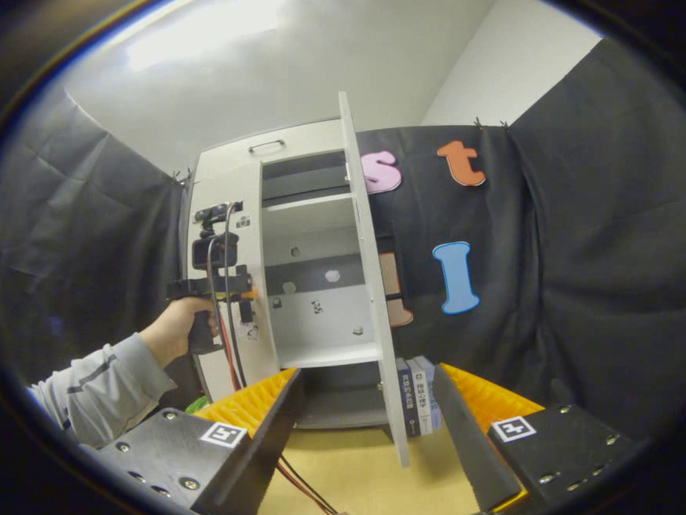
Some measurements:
Operator: Can you tell how far the spot at (404, 192) is from the camera?
Options: 0.92 m | 1.70 m
Robot: 0.92 m
Operator: Which is nearer to us in this shot, the spot at (261, 314) or the spot at (414, 289)?
Options: the spot at (261, 314) | the spot at (414, 289)
Robot: the spot at (261, 314)
Operator: Tell me the distance between the camera and the spot at (517, 299).
Options: 0.36 m | 0.77 m
Robot: 0.77 m
Operator: distance camera the spot at (371, 378)
Options: 1.72 m | 0.79 m | 8.17 m | 3.75 m
Robot: 0.79 m
Operator: Could you check if the spot at (380, 139) is closer to the camera than 2 m?
Options: Yes | No
Robot: Yes
Operator: So is the spot at (312, 270) further from the camera than 0.7 m, would you say?
Options: Yes | No
Robot: Yes
